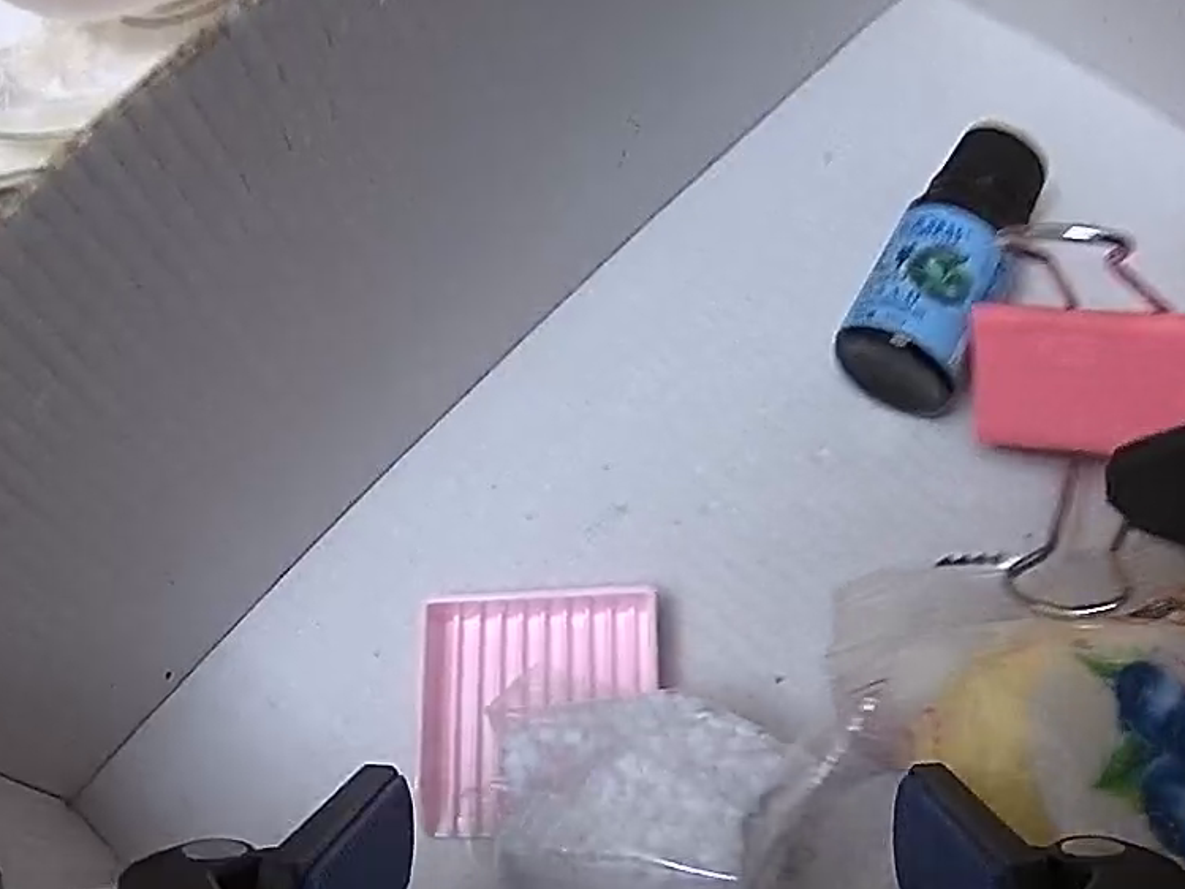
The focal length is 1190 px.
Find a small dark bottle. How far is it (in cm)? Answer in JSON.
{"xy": [901, 340], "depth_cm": 20.5}
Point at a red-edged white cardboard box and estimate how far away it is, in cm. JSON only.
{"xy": [470, 269], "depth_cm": 21.2}
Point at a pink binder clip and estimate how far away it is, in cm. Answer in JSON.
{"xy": [1084, 385], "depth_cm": 19.3}
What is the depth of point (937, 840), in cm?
12.1
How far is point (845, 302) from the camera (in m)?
0.237
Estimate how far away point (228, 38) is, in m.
0.142
